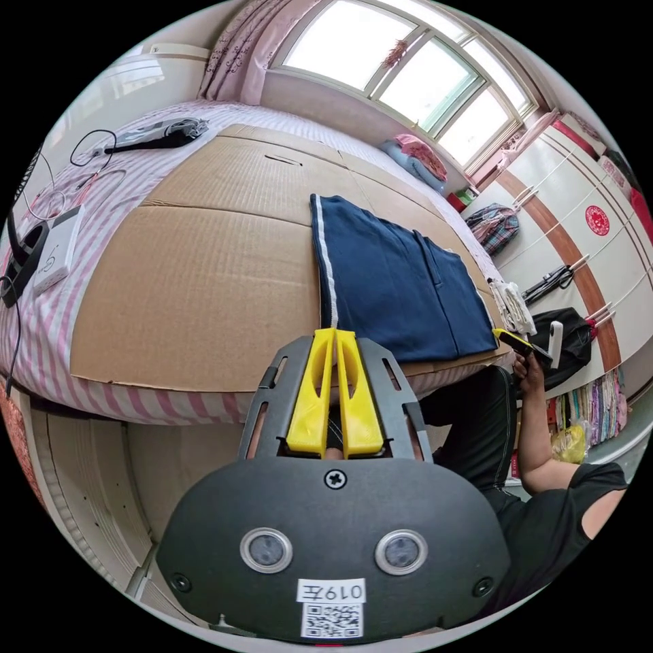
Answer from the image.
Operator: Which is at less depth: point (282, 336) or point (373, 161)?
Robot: point (282, 336)
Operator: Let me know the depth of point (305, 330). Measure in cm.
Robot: 32.6
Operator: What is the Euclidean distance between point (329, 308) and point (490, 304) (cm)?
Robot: 114.3
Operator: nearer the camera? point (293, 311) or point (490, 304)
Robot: point (293, 311)
